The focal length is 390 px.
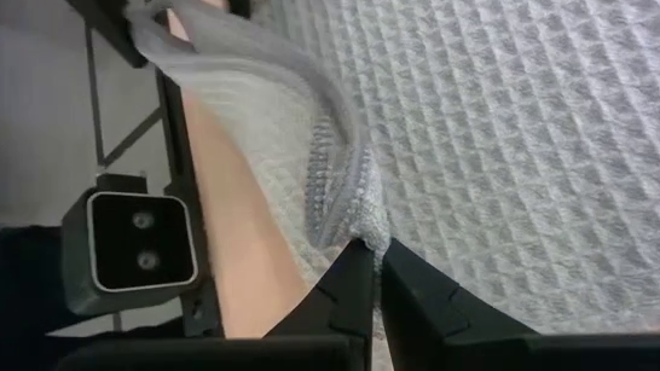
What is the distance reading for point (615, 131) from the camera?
10.2cm

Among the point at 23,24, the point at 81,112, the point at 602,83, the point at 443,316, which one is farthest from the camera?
the point at 23,24

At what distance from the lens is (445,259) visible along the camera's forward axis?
12.5 centimetres

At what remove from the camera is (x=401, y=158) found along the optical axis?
13.8 centimetres

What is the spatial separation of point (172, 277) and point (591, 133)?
0.532ft

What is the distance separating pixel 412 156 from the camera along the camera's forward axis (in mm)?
136

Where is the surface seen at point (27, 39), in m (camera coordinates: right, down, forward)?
(-2.225, -1.077, 2.967)

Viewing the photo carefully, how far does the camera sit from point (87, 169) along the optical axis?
2.095 m

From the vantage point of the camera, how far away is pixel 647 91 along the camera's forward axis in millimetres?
99

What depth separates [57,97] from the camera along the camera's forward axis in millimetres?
2475

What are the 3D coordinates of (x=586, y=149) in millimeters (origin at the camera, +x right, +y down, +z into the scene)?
(71, -10, 105)

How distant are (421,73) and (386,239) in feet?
0.223

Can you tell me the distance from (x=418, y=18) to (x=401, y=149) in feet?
0.158

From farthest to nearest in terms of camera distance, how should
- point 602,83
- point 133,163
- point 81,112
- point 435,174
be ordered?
point 81,112 > point 133,163 > point 435,174 > point 602,83

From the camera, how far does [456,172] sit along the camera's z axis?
126mm

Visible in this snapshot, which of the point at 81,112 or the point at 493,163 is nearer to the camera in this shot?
the point at 493,163

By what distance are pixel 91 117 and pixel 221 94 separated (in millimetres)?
2373

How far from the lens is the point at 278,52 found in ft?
0.461

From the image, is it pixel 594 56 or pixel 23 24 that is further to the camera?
pixel 23 24

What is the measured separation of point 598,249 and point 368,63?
10.0 cm

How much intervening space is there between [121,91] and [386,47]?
2.167m

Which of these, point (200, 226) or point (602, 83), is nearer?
point (602, 83)

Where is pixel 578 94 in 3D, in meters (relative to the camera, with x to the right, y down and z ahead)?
(0.070, -0.026, 0.108)
